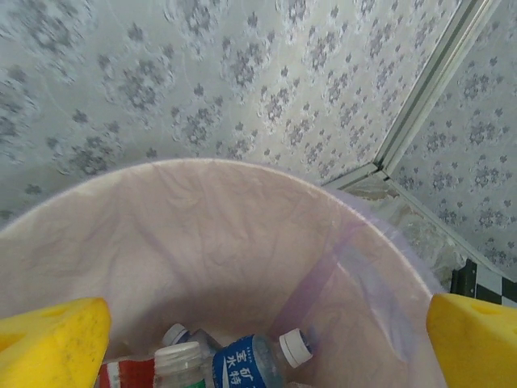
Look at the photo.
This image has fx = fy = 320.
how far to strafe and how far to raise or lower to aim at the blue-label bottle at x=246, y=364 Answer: 0.017 meters to the left, 0.192 meters down
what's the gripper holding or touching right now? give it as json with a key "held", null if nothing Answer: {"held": null}
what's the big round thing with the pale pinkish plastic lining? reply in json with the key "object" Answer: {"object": "trash bin with a plastic liner"}
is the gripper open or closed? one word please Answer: open
